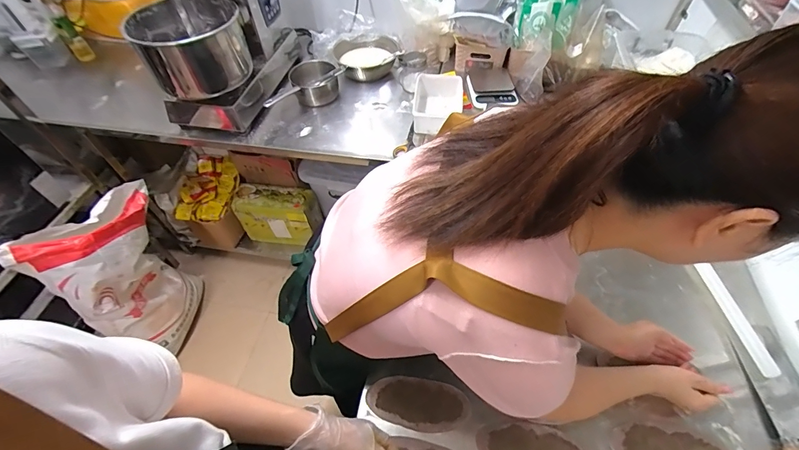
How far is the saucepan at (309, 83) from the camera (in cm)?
122.5
